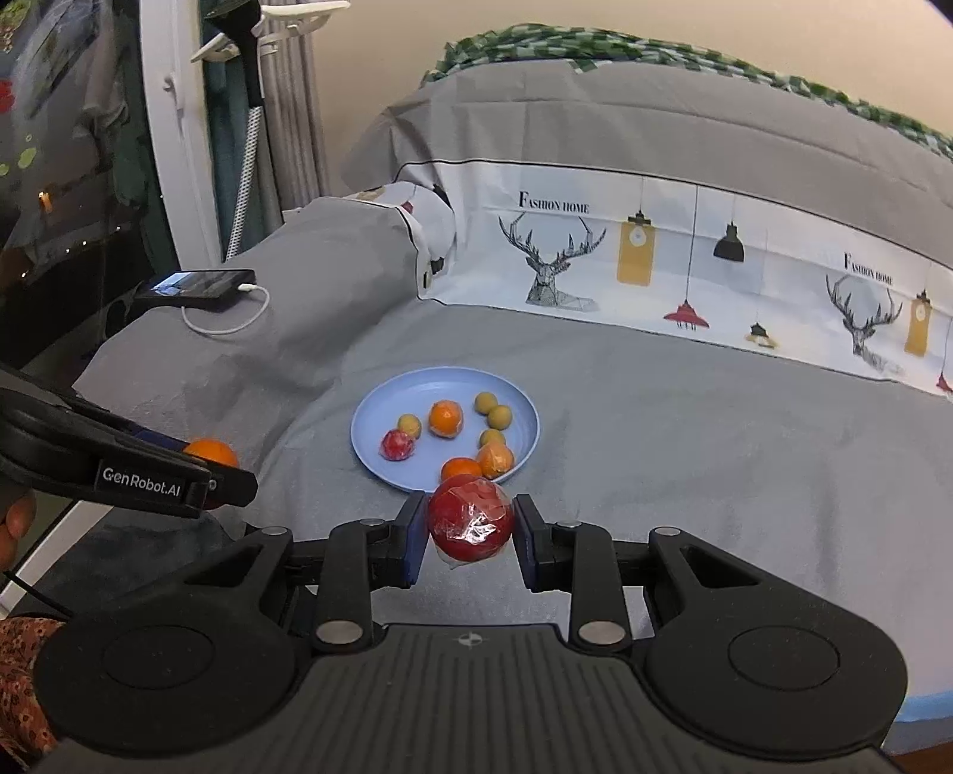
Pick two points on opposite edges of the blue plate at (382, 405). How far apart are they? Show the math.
Actual size ≈ 20.1 cm
Edge pixels: (350, 442), (538, 413)
Size in pixels = √((538 - 350)² + (442 - 413)²) = 190 px
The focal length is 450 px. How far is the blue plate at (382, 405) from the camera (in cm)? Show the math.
Depth = focal length × actual size / size in pixels = 450 × 20.1 / 190 = 47.6 cm
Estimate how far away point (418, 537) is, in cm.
11.4
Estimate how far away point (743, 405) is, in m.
0.506
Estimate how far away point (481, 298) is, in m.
0.762
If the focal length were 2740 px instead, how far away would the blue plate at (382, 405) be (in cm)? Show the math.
Depth = focal length × actual size / size in pixels = 2740 × 20.1 / 190 = 289.9 cm
